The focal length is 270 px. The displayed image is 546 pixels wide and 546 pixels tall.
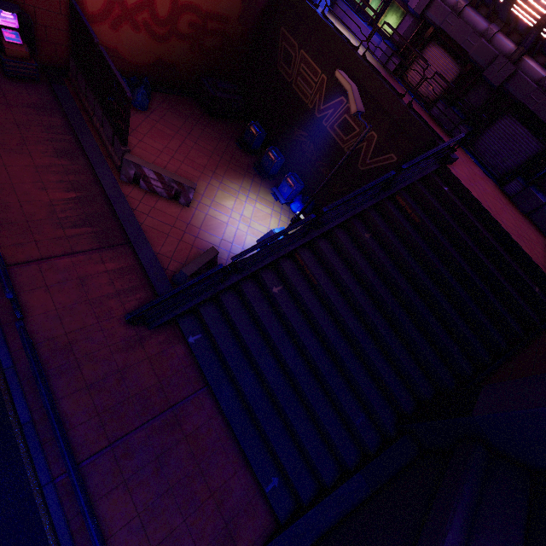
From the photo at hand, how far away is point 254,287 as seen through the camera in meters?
8.52

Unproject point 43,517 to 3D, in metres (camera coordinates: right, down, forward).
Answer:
(-4.36, 4.64, 5.18)

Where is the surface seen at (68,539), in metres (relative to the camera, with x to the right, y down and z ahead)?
(-3.79, 4.95, 5.07)

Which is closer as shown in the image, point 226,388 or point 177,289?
point 177,289

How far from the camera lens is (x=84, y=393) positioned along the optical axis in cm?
625

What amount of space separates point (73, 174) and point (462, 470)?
13016mm

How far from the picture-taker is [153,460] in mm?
6219

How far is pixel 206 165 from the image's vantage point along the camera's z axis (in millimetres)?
12336

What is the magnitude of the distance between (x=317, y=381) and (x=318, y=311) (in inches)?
78.9

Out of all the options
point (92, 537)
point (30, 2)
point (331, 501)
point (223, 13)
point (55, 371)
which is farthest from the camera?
point (223, 13)

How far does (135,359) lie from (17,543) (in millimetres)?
3550

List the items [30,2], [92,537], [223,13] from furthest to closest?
1. [223,13]
2. [30,2]
3. [92,537]

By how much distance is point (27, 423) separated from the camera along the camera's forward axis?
220 inches

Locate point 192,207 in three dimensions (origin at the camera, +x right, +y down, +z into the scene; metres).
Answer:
(-3.14, -2.54, 10.64)

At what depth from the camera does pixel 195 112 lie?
14102mm

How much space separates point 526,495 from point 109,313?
32.1ft

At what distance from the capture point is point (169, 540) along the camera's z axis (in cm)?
568

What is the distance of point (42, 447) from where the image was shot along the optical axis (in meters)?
5.51

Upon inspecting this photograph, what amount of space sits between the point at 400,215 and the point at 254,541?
32.7 ft

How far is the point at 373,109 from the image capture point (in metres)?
11.1

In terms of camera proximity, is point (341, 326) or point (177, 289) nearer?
point (177, 289)

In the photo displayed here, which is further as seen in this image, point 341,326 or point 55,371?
point 341,326

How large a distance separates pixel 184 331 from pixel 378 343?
18.9 ft
